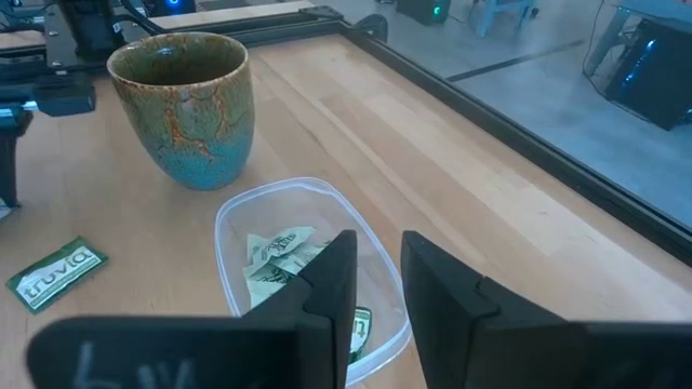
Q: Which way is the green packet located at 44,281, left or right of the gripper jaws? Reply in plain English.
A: In this image, the green packet located at 44,281 sits on the gripper's left.
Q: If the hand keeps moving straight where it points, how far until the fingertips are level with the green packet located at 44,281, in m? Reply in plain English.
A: The remaining forward travel before the fingers are even with the green packet located at 44,281 is 0.110 metres.
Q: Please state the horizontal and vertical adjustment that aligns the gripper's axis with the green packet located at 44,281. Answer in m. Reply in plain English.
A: Aligning the claw with the green packet located at 44,281 in the gripper's own frame takes 0.223 metres left and 0.087 metres down.
